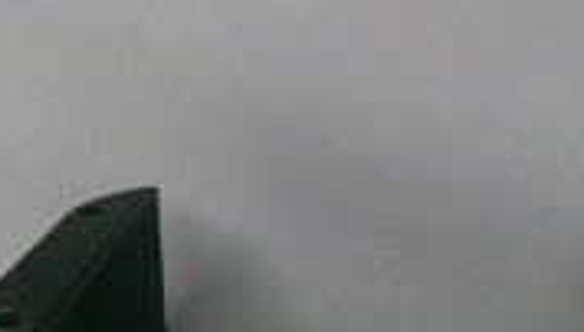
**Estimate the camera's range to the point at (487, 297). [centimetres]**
10.3

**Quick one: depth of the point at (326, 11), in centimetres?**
13.4

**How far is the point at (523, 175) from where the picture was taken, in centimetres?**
11.4

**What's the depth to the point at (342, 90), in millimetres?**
124

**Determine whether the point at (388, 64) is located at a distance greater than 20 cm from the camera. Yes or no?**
No

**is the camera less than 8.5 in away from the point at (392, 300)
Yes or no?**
Yes

